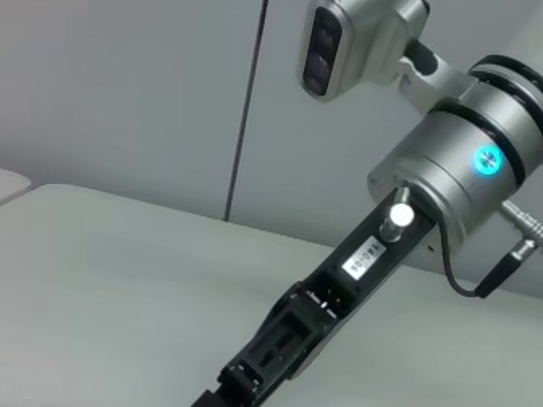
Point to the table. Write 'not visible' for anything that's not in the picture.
(47,296)
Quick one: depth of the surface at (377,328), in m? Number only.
0.680
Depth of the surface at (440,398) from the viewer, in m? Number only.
0.592
